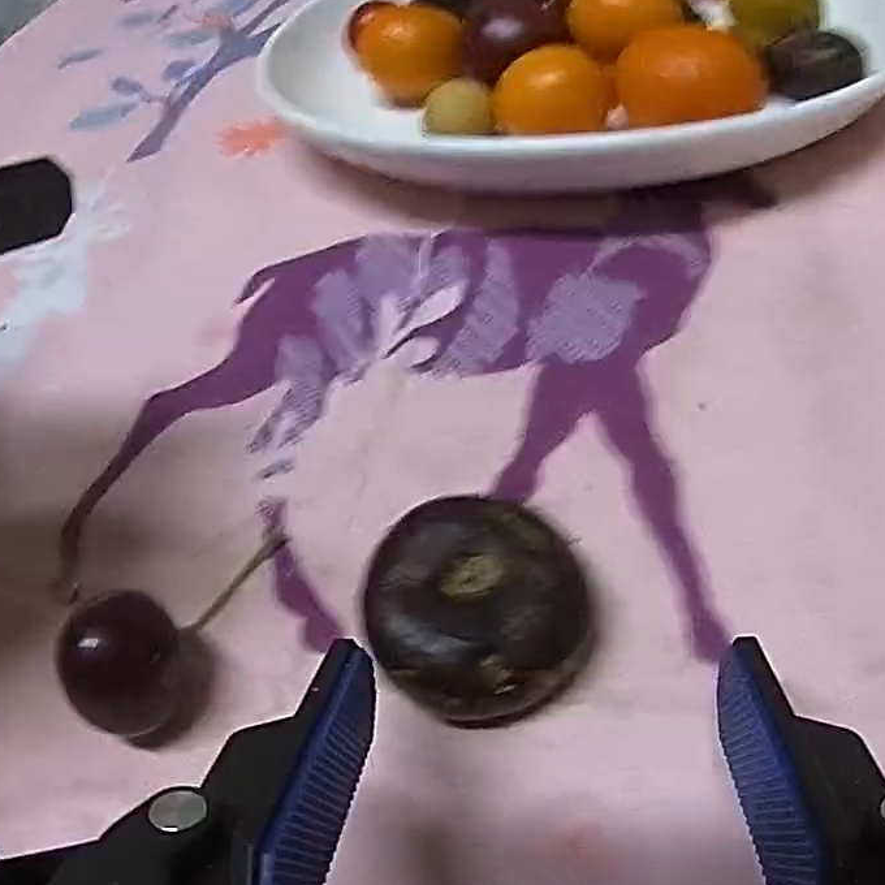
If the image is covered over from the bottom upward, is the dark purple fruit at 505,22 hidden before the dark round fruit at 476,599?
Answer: no
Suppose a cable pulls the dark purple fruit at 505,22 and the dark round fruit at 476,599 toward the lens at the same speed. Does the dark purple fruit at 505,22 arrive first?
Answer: no
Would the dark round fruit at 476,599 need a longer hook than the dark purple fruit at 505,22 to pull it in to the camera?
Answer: no
